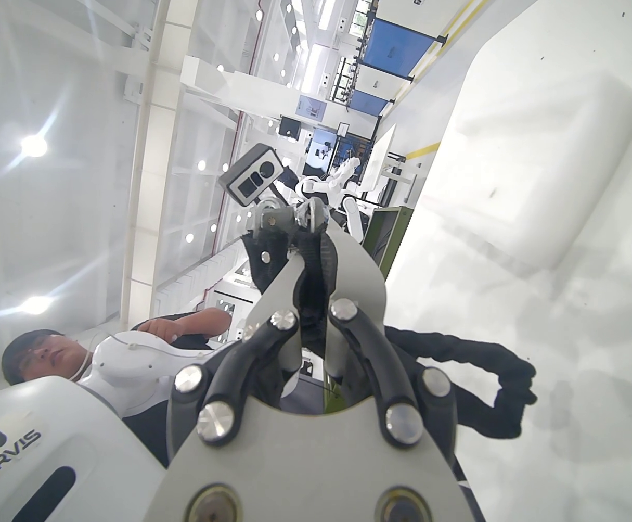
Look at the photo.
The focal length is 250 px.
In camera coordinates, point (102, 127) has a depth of 268cm.
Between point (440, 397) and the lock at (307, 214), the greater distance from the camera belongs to the lock at (307, 214).
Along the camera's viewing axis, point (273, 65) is 496cm out.
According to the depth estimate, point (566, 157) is 19cm from the camera.
